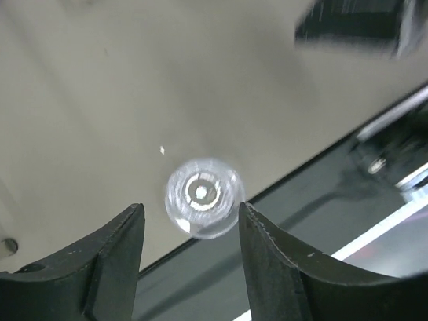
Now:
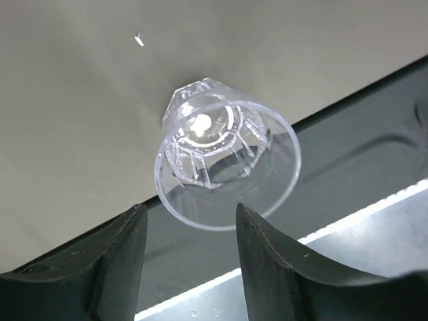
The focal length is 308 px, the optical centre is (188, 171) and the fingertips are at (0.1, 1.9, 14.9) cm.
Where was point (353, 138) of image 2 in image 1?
[305, 197]
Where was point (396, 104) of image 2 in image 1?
[329, 173]
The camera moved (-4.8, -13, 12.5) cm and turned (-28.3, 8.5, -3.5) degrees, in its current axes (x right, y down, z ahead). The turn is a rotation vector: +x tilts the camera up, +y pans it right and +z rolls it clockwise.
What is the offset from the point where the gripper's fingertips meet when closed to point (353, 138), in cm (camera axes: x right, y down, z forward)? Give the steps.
Same point in image 1: (305, 197)
Lens distortion: small
With the camera's turn undone = (305, 197) rotated by (28.3, -8.5, 3.5) degrees = (264, 46)
Parallax in y = 46 - 138 = -92 px
Pixels from centre = 46 - 171 = -125 px
Depth = (focal length * move down - pixels from centre * move ahead) / parallax = (308 * (-13) - (-125) * 12.5) / (-92) = (-4004 - (-1562.5)) / (-92) = -2441.5 / (-92) = 26.5 cm
Right of the camera ≈ 14.4 cm
Down from the camera ≈ -2.9 cm
From the fingertips = (right, down, depth) - fingertips = (14.4, -2.9, 26.5) - (0.1, 1.9, 14.9) = (14.3, -4.8, 11.6) cm
Would closing now pinch that exact spot? no
